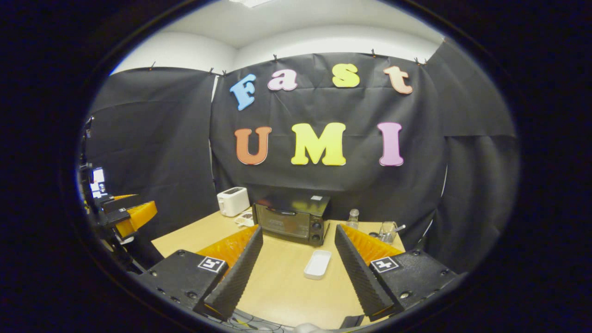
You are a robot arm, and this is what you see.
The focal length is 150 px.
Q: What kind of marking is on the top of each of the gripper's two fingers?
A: A black-and-white square marker
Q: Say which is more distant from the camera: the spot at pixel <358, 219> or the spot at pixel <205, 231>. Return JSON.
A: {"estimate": "spot at pixel <358, 219>"}
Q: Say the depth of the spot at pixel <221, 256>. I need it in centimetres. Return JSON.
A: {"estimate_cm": 7.8}
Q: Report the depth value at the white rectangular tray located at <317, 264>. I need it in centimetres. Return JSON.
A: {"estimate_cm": 45.4}
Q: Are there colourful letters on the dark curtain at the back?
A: Yes, colourful letters are on the dark curtain.
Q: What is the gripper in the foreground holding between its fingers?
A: Nothing
